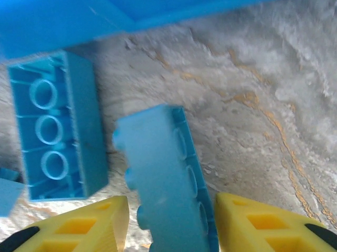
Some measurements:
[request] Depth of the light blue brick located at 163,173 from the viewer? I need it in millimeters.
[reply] Approx. 69mm.
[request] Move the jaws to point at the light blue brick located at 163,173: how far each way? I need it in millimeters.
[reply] 3mm left, 28mm up.
